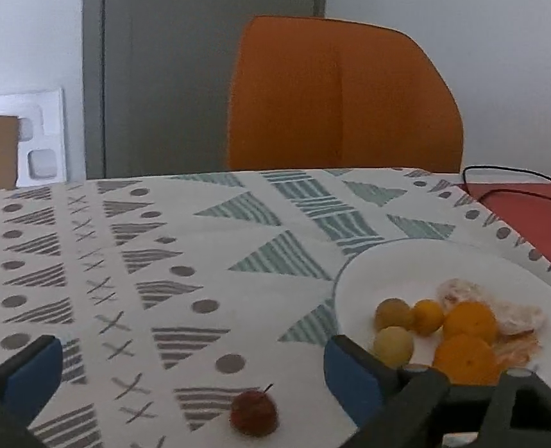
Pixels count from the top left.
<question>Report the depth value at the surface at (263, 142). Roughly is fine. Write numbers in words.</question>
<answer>twenty-eight inches</answer>
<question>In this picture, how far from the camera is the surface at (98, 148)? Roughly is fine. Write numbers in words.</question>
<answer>sixty-four inches</answer>
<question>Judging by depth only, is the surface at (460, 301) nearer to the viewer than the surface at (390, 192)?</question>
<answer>yes</answer>
